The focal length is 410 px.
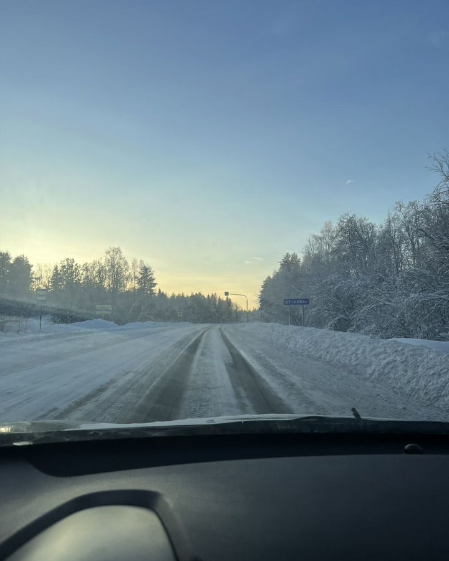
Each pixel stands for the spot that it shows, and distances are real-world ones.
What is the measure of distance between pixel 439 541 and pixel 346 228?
37578 mm

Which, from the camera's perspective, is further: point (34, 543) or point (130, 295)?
point (130, 295)

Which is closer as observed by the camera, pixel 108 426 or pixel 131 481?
pixel 131 481

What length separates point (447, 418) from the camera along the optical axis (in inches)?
254

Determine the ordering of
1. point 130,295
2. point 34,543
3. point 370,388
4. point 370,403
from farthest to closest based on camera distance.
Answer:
point 130,295, point 370,388, point 370,403, point 34,543

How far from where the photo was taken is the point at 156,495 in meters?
2.20

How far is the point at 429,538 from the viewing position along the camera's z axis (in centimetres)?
187

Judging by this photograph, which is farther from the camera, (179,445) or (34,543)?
(179,445)

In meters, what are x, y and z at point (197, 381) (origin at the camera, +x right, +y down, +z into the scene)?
(-0.60, 2.28, 9.27)

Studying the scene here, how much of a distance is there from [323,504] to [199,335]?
26.9 m

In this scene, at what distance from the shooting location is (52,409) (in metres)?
6.31

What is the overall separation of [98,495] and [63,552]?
1.52 feet

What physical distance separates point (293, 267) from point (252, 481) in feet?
193

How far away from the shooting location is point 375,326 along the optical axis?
83.1 feet

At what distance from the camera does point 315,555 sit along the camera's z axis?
172 centimetres

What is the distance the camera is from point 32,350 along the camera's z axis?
48.3 feet

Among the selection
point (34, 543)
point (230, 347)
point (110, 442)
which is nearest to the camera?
point (34, 543)

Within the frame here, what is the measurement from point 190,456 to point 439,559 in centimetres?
157

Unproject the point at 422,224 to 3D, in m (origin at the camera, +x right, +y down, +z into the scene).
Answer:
(9.27, -2.64, 19.19)

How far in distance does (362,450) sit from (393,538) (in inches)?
46.9

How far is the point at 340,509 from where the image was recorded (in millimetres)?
2105

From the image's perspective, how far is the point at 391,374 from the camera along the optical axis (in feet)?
34.1

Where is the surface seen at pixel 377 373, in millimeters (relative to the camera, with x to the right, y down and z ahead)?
(4031, 2438, 10789)
